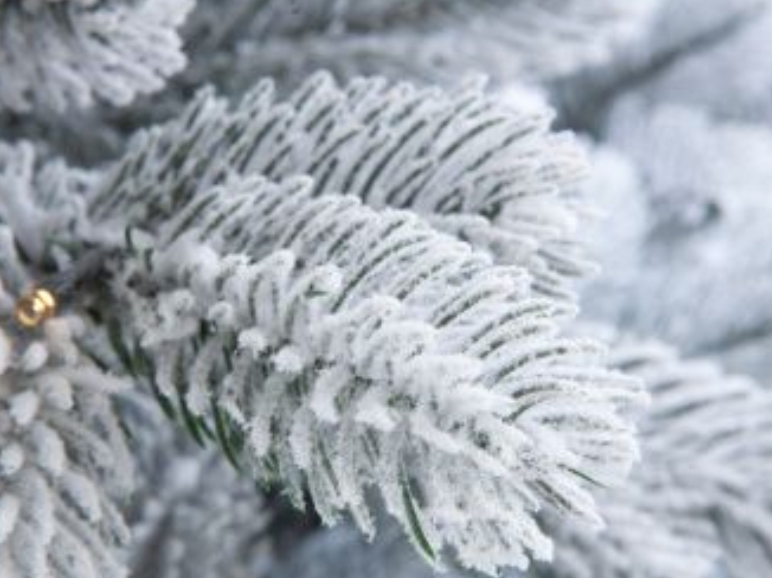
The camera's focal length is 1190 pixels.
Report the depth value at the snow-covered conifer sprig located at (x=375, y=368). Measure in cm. 24.1
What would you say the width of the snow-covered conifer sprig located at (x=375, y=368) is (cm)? 6.2
